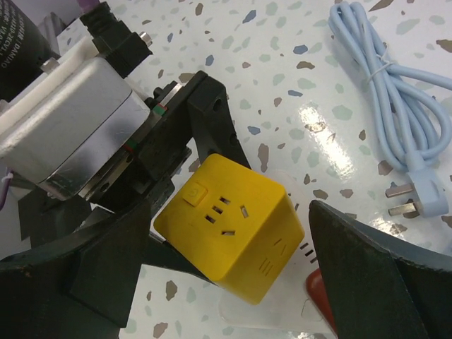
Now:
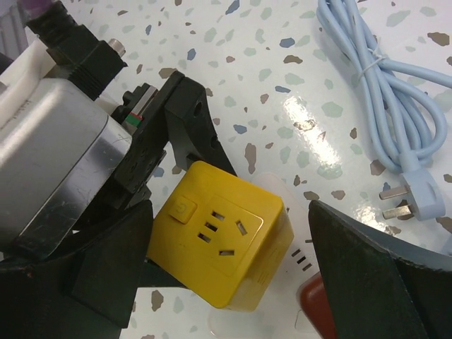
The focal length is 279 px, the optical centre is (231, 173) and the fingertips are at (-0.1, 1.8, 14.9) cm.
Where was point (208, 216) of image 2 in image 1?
[216, 200]
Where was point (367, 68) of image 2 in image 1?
[375, 72]
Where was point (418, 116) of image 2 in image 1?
[425, 119]
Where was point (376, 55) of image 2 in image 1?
[384, 60]
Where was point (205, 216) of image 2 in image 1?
[214, 200]
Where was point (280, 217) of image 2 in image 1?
[282, 205]
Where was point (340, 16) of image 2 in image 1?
[351, 24]
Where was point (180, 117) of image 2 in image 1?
[200, 110]
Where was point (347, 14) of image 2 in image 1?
[357, 22]
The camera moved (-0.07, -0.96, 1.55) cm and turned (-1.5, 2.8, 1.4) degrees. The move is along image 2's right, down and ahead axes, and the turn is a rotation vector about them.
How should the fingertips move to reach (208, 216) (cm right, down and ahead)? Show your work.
Match in image 1: (216, 200)
Lens distortion: small
With the camera's turn undone = (216, 200) rotated by (1.5, -2.8, -1.4) degrees = (203, 193)
Disparity in y = 193 - 216 = -23 px
Pixels from centre = 193 - 173 = 20 px
Depth = (focal length * move down - pixels from centre * move ahead) / disparity = (279 * (-0.96) - 20 * 1.55) / (-23) = (-267.84 - 31) / (-23) = -298.84 / (-23) = 13.0 cm
Right of the camera = (x - centre x) * depth / focal length = (208 - 231) * 13.0 / 279 = -1.1 cm
Down from the camera = (y - centre y) * depth / focal length = (216 - 173) * 13.0 / 279 = 2.0 cm
From the fingertips = (right, down, depth) - fingertips = (-1.1, 2.0, 13.0) - (-0.1, 1.8, 14.9) = (-1.0, 0.2, -1.9) cm
Would closing now pinch that exact spot? maybe
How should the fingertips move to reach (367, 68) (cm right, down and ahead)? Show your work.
Match in image 1: (375, 72)
Lens distortion: small
With the camera's turn undone = (375, 72) rotated by (1.5, -2.8, -1.4) degrees = (357, 63)
Disparity in x = 357 - 367 = -10 px
Pixels from centre = 357 - 231 = 126 px
Depth = (focal length * move right - pixels from centre * move ahead) / disparity = (279 * (-0.07) - 126 * 1.55) / (-10) = (-19.53 - 195.3) / (-10) = -214.83 / (-10) = 21.5 cm
Right of the camera: about 10.6 cm
Down from the camera: about -8.2 cm
From the fingertips = (right, down, depth) - fingertips = (10.6, -8.2, 21.5) - (-0.1, 1.8, 14.9) = (10.7, -10.0, 6.6) cm
Would closing now pinch that exact spot? no
